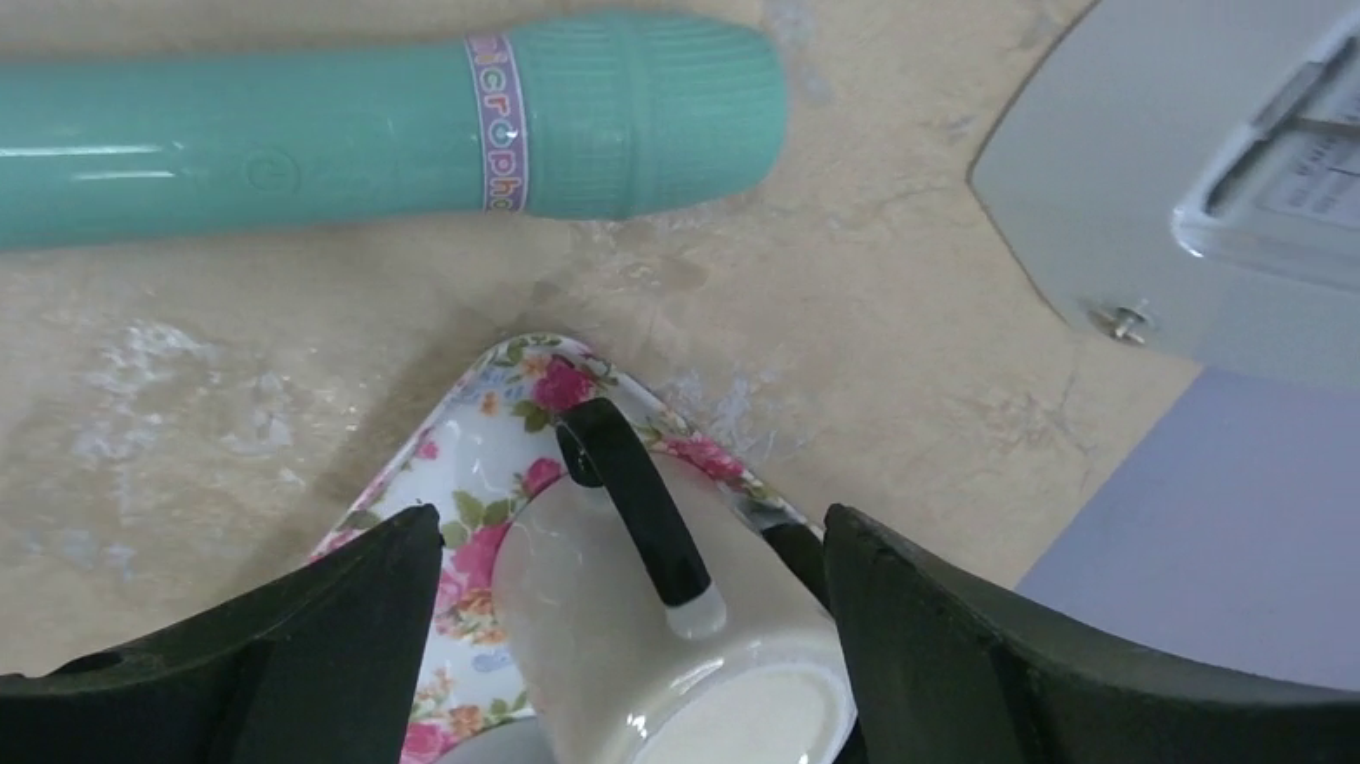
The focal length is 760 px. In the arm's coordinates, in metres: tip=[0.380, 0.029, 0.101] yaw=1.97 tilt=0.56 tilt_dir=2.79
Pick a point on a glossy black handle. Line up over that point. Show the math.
Glossy black handle: at (605, 455)
Spot straight below the gripper: (513, 409)
Gap right in the picture ≈ 0.012 m
Gap up in the picture ≈ 0.002 m
Picture right, in the arm's axes = (cos(yaw), sin(yaw)) = (cos(1.97), sin(1.97)) = (-0.389, 0.921)
Picture up, in the arm's axes = (-sin(yaw), cos(yaw)) = (-0.921, -0.389)
Move = gap right × picture right + gap up × picture up = 0.012 × (-0.389, 0.921) + 0.002 × (-0.921, -0.389) = (-0.007, 0.010) m
New position = tip + move = (0.380, 0.029) + (-0.007, 0.010) = (0.373, 0.039) m
Distance to move = √((-0.007)² + 0.010²) = 0.012 m
Lined up before the move (within 0.02 m)? 0.012 < 0.02, so yes
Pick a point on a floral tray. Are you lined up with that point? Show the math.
Floral tray: at (478, 461)
Spot straight below the gripper: (513, 409)
Gap right in the picture ≈ -0.012 m
Gap up in the picture ≈ -0.015 m
Picture right, in the arm's axes = (cos(yaw), sin(yaw)) = (cos(1.97), sin(1.97)) = (-0.389, 0.921)
Picture up, in the arm's axes = (-sin(yaw), cos(yaw)) = (-0.921, -0.389)
Move = gap right × picture right + gap up × picture up = -0.012 × (-0.389, 0.921) + (-0.015) × (-0.921, -0.389) = (0.018, -0.005) m
New position = tip + move = (0.380, 0.029) + (0.018, -0.005) = (0.398, 0.024) m
Distance to move = √(0.018² + (-0.005)²) = 0.019 m
Lined up (within 0.02 m)? 0.019 < 0.02, so yes
